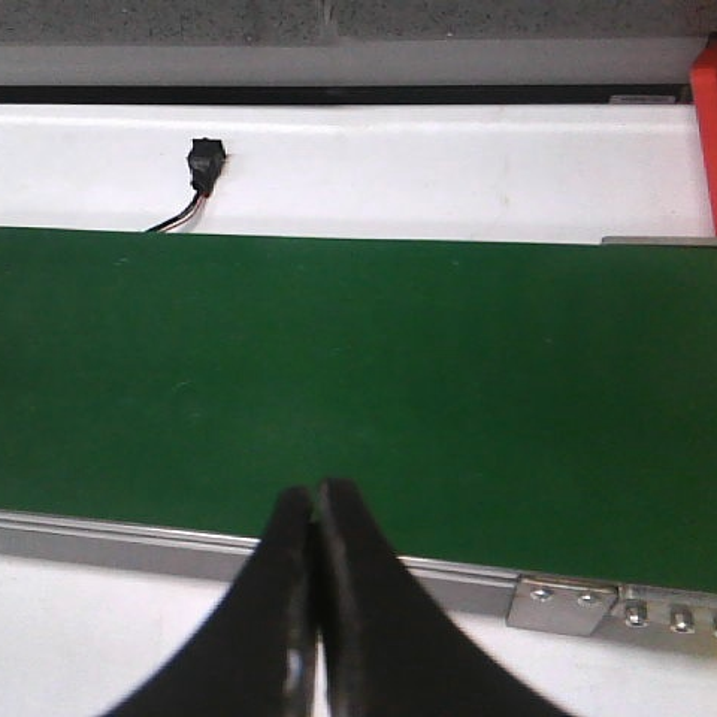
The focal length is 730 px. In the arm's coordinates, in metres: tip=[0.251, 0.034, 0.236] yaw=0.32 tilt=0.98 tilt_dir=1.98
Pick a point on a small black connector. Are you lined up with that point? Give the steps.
Small black connector: at (206, 156)
Going straight down, the gripper lands at: (394, 710)
Gap right in the image ≈ -0.099 m
Gap up in the image ≈ 0.333 m
Image right, in the arm's axes = (cos(yaw), sin(yaw)) = (cos(0.32), sin(0.32)) = (0.949, 0.315)
Image up, in the arm's axes = (-sin(yaw), cos(yaw)) = (-0.315, 0.949)
Move = gap right * image right + gap up * image up = -0.099 * (0.949, 0.315) + 0.333 * (-0.315, 0.949) = (-0.199, 0.285) m
Goal = tip + move = (0.251, 0.034) + (-0.199, 0.285) = (0.052, 0.319) m
Length of the move = sqrt((-0.199)^2 + 0.285^2) = 0.348 m
Lined up (within 0.02 m)? 0.348 >= 0.02, so no
